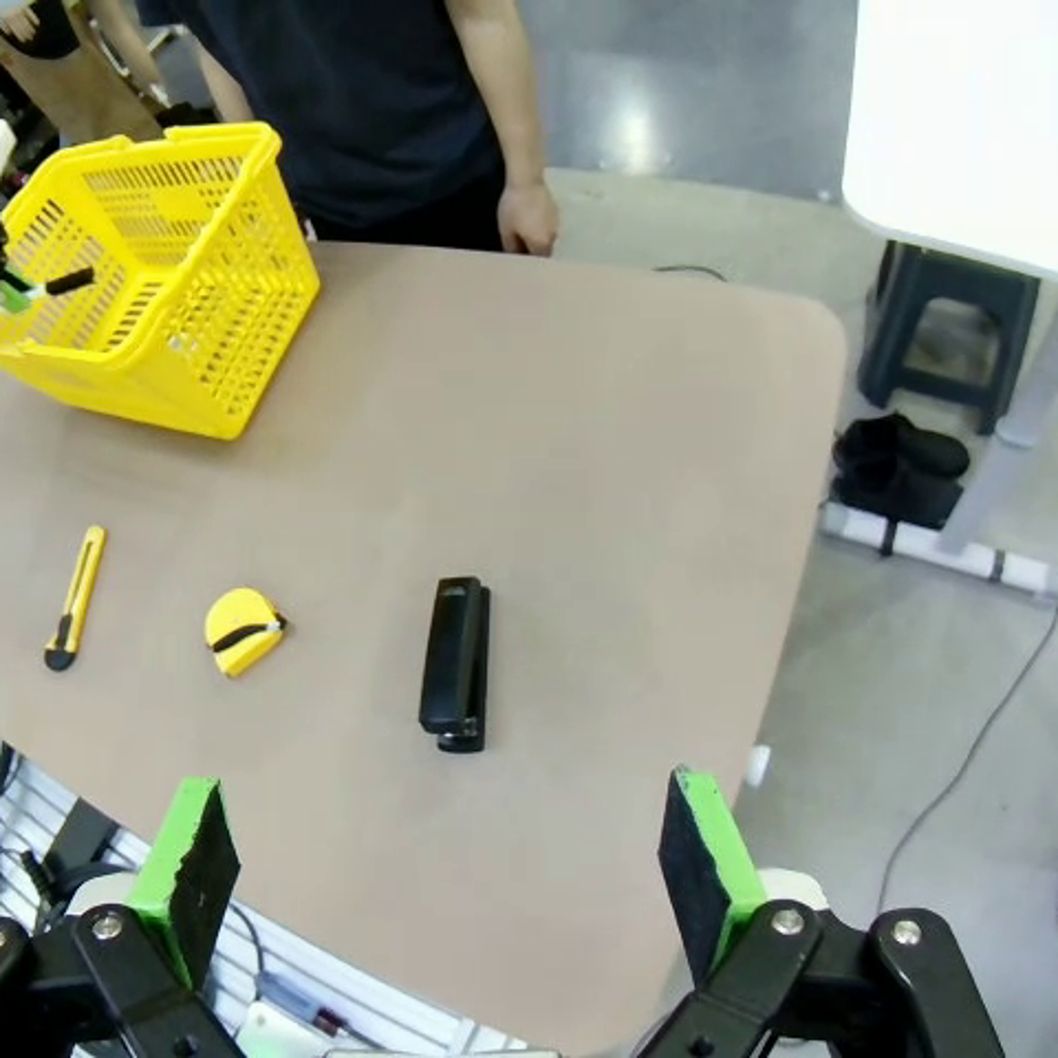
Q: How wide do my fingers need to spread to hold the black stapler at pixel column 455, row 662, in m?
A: 0.040 m, roughly.
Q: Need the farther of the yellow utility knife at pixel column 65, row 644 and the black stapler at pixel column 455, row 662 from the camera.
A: The yellow utility knife is further.
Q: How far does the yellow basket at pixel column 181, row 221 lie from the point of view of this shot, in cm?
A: Estimated at 76.2 cm.
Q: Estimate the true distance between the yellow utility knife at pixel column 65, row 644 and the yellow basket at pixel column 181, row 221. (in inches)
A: It's about 17.5 in.
